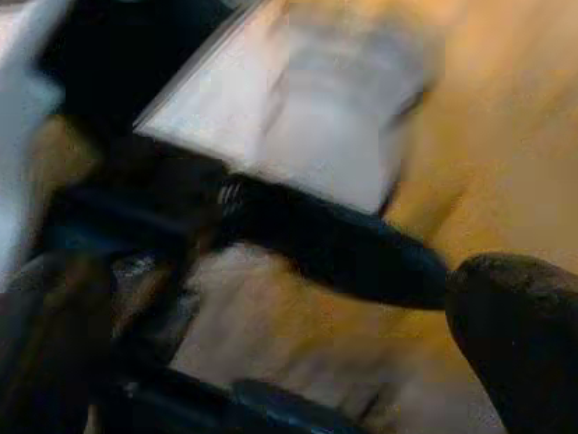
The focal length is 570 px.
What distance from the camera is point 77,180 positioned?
0.425ft

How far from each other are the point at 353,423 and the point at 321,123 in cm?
23.2

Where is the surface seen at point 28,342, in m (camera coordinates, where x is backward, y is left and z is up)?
(-0.067, 0.032, -0.015)

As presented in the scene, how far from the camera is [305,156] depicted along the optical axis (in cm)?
32.3

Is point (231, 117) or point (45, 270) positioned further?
point (231, 117)

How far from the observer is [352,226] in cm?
16.8

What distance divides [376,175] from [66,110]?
9.07 inches

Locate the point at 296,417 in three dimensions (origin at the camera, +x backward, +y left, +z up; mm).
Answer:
(-104, -1, -37)

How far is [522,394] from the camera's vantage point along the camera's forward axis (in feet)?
0.275

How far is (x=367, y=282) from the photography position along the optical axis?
0.567 ft

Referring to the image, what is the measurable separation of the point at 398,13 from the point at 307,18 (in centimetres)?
5.4

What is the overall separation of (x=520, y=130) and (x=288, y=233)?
158 millimetres

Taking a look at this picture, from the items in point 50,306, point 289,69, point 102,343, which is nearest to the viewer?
point 50,306

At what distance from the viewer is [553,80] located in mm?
277

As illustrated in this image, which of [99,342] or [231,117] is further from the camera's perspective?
[231,117]

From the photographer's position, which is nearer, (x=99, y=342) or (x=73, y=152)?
(x=99, y=342)

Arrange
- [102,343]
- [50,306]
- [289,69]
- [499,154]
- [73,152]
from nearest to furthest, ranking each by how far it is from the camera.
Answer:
[50,306] → [102,343] → [73,152] → [499,154] → [289,69]

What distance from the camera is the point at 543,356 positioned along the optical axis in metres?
0.078

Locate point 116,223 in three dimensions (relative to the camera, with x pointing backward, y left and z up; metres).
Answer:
(-0.124, 0.039, -0.002)

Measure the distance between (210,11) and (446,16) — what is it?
0.755 feet

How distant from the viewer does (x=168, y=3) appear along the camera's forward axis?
96 mm

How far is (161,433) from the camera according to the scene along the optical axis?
11.2cm

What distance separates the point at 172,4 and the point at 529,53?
233mm
